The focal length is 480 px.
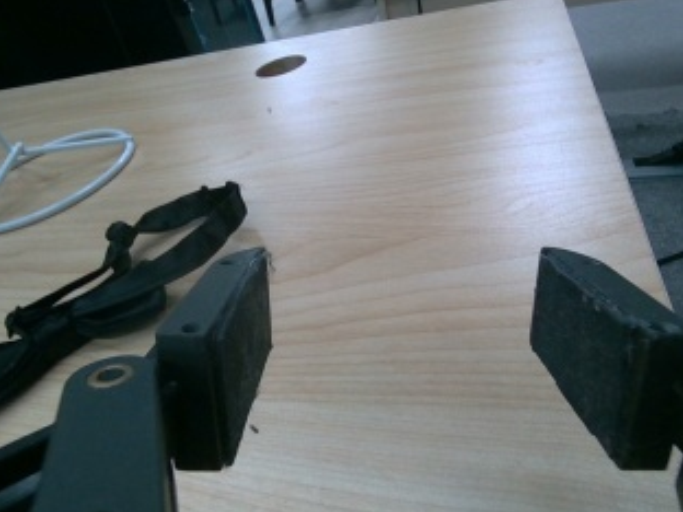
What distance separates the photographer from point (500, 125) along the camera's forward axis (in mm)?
268

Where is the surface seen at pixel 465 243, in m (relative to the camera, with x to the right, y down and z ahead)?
(0.054, -0.005, 0.203)

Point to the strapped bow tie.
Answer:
(86, 296)

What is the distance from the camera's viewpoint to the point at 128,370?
6.8 centimetres

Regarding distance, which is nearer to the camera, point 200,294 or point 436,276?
point 200,294

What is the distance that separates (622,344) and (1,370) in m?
0.222

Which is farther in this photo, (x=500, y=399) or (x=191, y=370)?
(x=500, y=399)

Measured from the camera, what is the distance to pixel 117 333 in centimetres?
21.1

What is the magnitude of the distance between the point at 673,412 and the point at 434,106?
10.50 inches

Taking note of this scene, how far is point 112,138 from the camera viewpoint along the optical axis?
375 millimetres

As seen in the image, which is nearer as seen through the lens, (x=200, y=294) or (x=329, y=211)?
(x=200, y=294)

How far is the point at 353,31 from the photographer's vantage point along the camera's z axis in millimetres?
472

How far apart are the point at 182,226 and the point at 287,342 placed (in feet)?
0.384

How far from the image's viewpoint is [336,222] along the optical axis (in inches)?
9.38

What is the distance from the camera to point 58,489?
0.164 feet

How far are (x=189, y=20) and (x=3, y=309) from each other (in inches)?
58.58

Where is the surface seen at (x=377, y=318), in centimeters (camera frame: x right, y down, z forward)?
(1.4, 2.4, 18.5)

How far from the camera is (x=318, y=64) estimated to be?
1.381 feet
